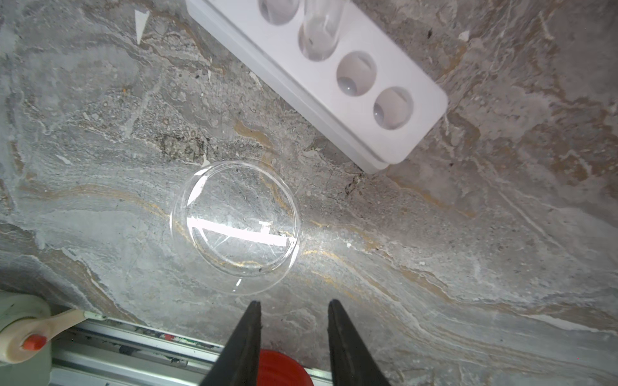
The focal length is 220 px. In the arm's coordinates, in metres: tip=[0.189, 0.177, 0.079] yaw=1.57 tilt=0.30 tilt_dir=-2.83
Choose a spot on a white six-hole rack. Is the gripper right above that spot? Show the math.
White six-hole rack: at (334, 76)
Spot straight below the gripper: (300, 242)
Error right in the image ~ 0.017 m
Error up in the image ~ 0.095 m
Image right, in the arm's axes = (cos(yaw), sin(yaw)) = (cos(1.57), sin(1.57)) = (0.001, 1.000)
Image up, in the arm's axes = (-sin(yaw), cos(yaw)) = (-1.000, 0.001)
Move = error right * image right + error up * image up = 0.017 * (0.001, 1.000) + 0.095 * (-1.000, 0.001) = (-0.095, 0.017) m
Goal = tip + move = (0.189, 0.177) + (-0.095, 0.017) = (0.094, 0.194) m
Length of the move = sqrt((-0.095)**2 + 0.017**2) = 0.097 m
Lined up (within 0.02 m)? 0.097 >= 0.02, so no
